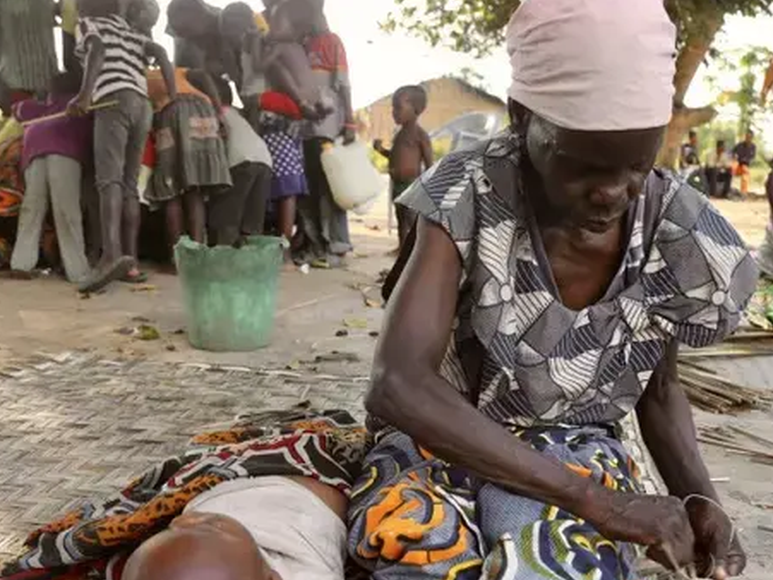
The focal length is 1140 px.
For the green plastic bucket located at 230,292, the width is 31 centimetres.
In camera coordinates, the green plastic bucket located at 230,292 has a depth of 340 centimetres.
